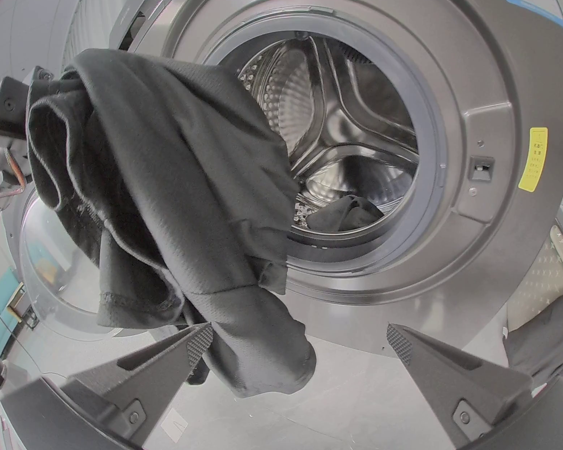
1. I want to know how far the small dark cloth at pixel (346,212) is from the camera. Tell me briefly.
Somewhere near 0.348 metres.
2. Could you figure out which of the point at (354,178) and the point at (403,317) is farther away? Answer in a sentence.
I'd go with the point at (354,178).
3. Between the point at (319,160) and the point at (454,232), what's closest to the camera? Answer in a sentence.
The point at (454,232) is closest.
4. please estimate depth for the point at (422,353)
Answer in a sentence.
It's 0.056 metres away.
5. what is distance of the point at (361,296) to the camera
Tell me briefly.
0.269 metres.
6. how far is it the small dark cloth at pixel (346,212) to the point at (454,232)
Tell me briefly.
approx 0.213 metres
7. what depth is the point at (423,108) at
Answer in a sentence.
I'd say 0.102 metres.
